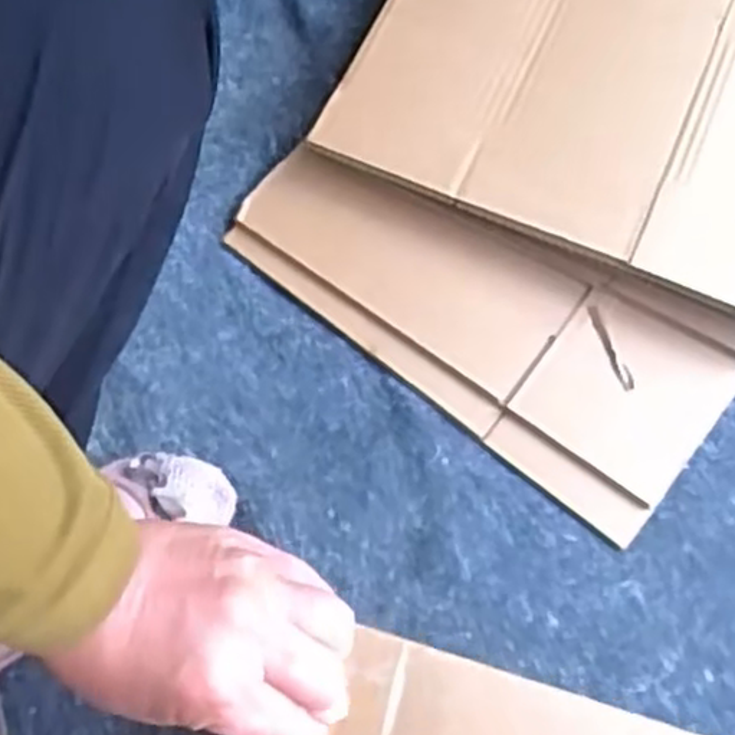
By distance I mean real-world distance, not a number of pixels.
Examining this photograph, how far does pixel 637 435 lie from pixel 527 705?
32.6 cm

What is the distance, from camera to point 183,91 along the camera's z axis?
410 millimetres

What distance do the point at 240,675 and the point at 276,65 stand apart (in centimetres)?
62.1

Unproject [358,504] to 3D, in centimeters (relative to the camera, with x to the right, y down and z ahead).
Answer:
(-0.7, 9.8, 70.0)

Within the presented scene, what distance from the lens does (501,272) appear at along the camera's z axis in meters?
0.76

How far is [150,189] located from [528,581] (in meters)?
0.41

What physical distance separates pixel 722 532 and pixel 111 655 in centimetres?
48.8

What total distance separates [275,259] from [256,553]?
0.41 metres

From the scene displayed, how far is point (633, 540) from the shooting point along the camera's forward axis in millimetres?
695

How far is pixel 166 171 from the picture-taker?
1.361 ft

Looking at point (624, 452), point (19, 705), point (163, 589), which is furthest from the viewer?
point (624, 452)

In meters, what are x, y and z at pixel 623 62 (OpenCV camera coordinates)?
(0.200, -0.239, 0.754)

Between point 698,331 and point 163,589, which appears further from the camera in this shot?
point 698,331

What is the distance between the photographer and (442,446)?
0.71 meters

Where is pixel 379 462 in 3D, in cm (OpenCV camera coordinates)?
(0.8, 6.9, 71.5)

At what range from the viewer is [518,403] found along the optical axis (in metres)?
0.71

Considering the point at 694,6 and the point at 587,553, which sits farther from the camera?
the point at 694,6

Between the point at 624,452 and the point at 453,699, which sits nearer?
the point at 453,699

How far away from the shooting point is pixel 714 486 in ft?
2.34

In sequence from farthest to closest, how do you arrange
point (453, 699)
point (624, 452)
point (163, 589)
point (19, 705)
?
point (624, 452) → point (19, 705) → point (453, 699) → point (163, 589)

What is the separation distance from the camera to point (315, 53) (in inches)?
33.25

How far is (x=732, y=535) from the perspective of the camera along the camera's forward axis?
69.9 cm

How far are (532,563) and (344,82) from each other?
0.39 metres
